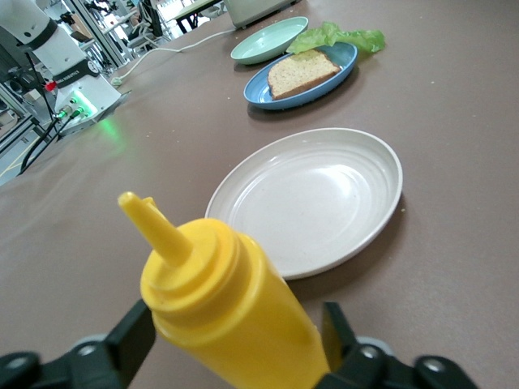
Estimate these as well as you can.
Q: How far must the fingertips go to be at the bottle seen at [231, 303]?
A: about 69 mm
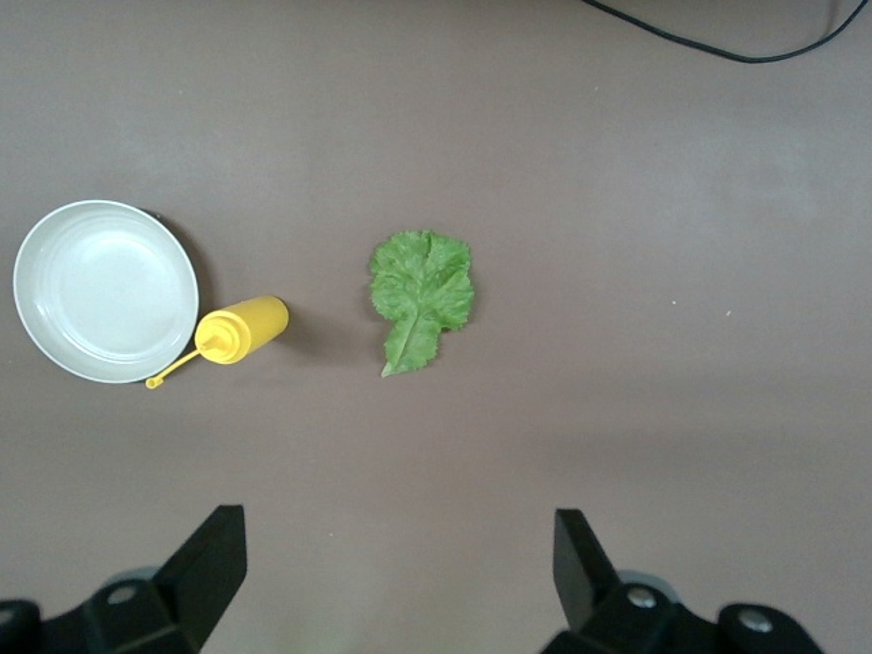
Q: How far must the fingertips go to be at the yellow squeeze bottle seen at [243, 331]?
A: about 339 mm
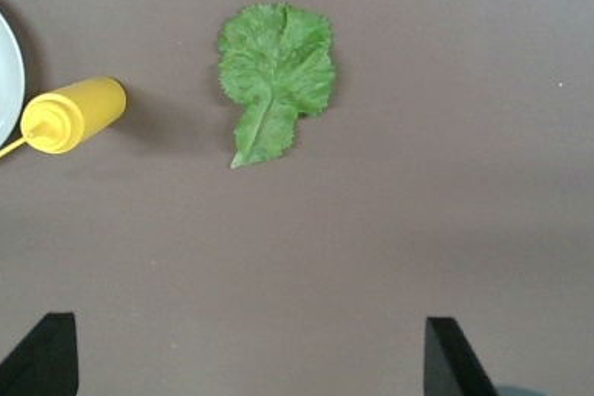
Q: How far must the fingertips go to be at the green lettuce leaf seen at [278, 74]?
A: about 417 mm
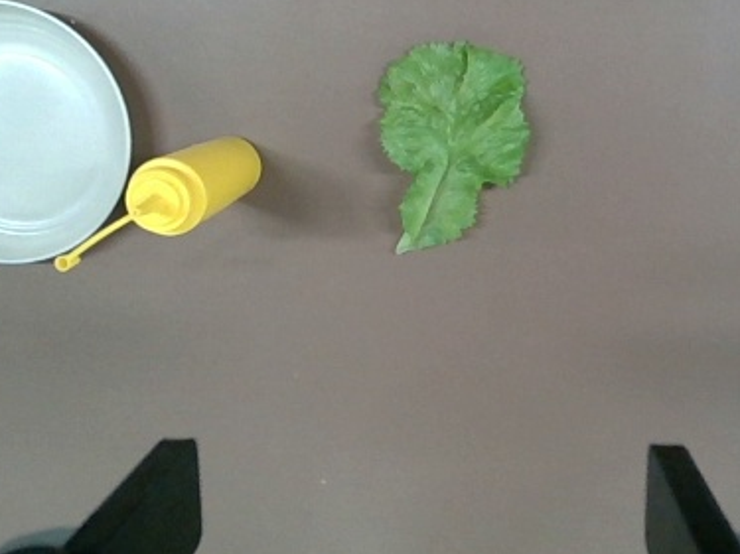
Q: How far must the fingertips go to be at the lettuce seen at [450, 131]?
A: about 417 mm
